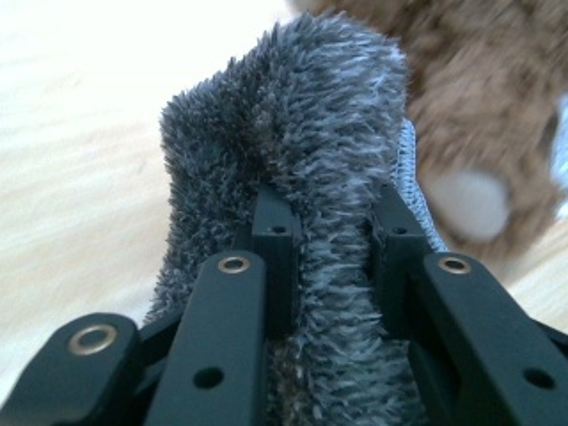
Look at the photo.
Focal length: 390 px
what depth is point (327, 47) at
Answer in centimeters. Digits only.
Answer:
9.7
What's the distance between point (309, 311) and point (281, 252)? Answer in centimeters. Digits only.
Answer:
1.5
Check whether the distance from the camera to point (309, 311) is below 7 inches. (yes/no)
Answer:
yes
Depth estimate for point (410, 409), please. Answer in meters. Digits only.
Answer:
0.074
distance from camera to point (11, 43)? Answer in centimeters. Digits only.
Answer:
28.0
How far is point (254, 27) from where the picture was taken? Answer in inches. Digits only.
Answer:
12.6
